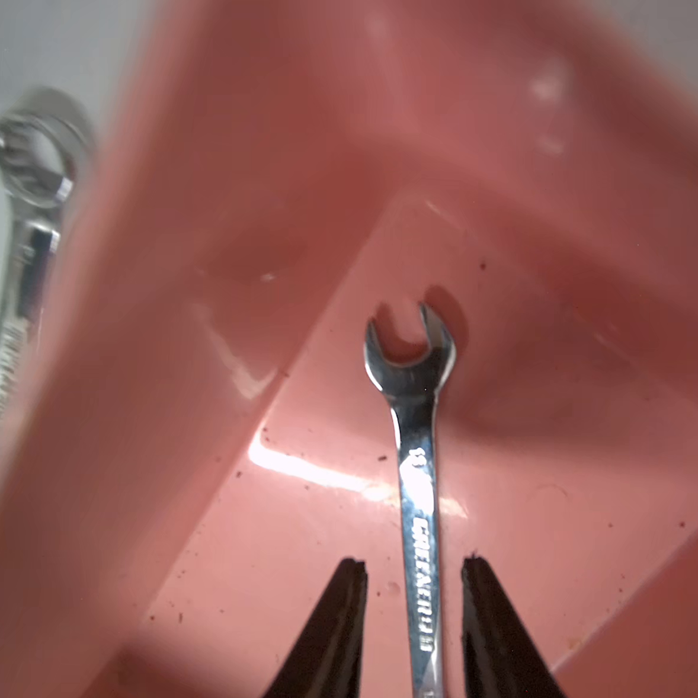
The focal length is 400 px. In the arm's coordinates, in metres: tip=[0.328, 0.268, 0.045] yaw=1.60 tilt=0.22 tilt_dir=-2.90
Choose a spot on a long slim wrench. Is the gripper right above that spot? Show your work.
Long slim wrench: pixel (412, 383)
Going straight down, the gripper lands at: (408, 495)
Gap right in the image ~ 0.000 m
Gap up in the image ~ 0.036 m
Image right, in the arm's axes = (cos(yaw), sin(yaw)) = (cos(1.60), sin(1.60)) = (-0.029, 1.000)
Image up, in the arm's axes = (-sin(yaw), cos(yaw)) = (-1.000, -0.029)
Move = gap right * image right + gap up * image up = 0.000 * (-0.029, 1.000) + 0.036 * (-1.000, -0.029) = (-0.036, -0.001) m
Goal = tip + move = (0.328, 0.268) + (-0.036, -0.001) = (0.292, 0.267) m
Distance to move = sqrt((-0.036)**2 + (-0.001)**2) = 0.036 m
Lined up (within 0.02 m)? 0.036 >= 0.02, so no
